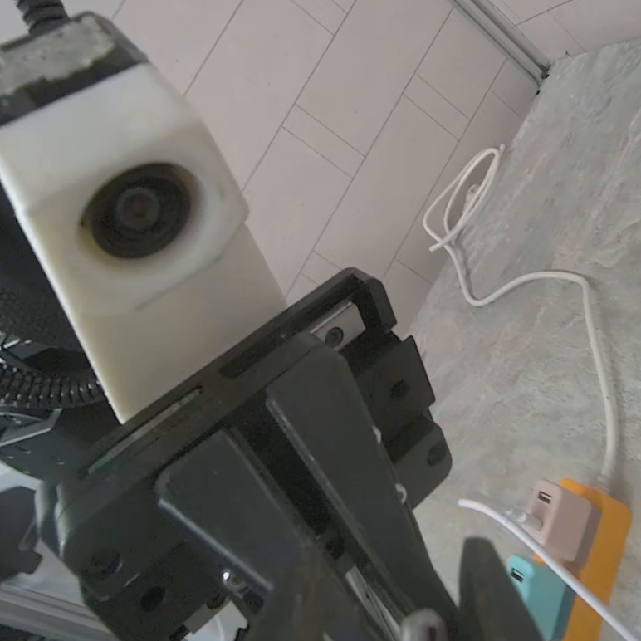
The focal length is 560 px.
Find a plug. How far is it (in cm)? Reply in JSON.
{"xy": [566, 517], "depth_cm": 38.9}
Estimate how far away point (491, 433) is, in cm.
58.8
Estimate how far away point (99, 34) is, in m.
0.119
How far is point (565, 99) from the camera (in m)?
0.800
